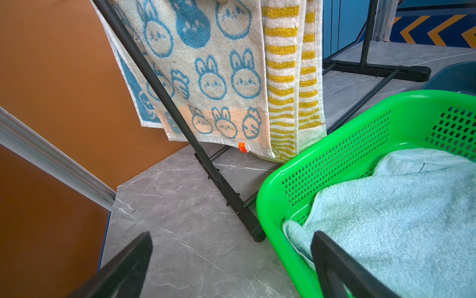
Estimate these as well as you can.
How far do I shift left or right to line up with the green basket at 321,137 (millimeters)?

About 153 mm to the right.

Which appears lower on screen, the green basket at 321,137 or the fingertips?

In the shot, the fingertips appear lower than the green basket at 321,137.

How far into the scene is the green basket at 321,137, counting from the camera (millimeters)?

Looks like 288 mm.

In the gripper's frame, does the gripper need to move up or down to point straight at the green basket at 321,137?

It's down in the gripper's frame.

